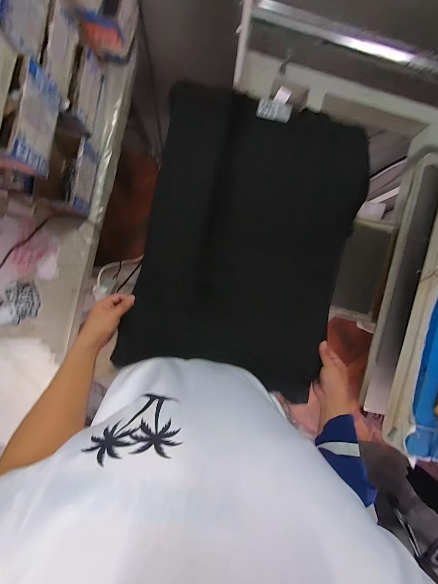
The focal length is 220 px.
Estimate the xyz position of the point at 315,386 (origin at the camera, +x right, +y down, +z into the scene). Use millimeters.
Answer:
(218, 214, 502)

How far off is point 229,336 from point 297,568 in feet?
1.19

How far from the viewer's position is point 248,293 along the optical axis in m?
0.50

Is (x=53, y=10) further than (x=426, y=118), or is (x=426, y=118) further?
(x=426, y=118)

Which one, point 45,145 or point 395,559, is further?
point 45,145

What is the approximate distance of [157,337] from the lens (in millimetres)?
481

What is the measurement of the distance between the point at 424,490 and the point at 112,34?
1.97 m

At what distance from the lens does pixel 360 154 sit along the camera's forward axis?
1.563 feet

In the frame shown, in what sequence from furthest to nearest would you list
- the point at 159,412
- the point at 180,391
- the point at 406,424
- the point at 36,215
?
the point at 36,215 → the point at 406,424 → the point at 180,391 → the point at 159,412

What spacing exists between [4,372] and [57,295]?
9.51 inches

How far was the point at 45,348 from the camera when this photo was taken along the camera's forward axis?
0.57 meters

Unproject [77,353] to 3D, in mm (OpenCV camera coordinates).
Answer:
(-258, 112, 406)

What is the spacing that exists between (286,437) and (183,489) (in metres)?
0.12

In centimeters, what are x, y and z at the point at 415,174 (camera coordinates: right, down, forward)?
(45.6, -27.2, 51.5)

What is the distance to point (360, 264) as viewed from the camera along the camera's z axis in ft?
1.99

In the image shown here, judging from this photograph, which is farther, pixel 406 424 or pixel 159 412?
pixel 406 424

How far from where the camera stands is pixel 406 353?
410 millimetres

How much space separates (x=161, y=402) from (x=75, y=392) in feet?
0.76

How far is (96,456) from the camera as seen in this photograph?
0.18 meters

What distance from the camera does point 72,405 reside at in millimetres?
375

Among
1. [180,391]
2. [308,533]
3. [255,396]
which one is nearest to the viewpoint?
[308,533]

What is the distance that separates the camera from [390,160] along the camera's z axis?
856mm

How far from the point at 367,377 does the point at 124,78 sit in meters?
0.94
